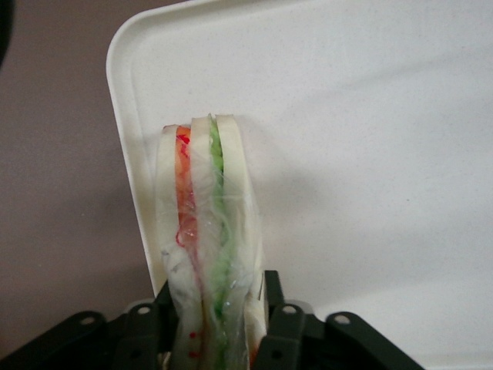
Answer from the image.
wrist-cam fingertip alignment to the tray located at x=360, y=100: 3.2 inches right / 4.0 inches up.
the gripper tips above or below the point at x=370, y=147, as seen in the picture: Below.
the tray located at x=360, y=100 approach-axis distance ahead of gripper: 1.4 inches.
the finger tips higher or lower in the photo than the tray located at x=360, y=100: Lower.
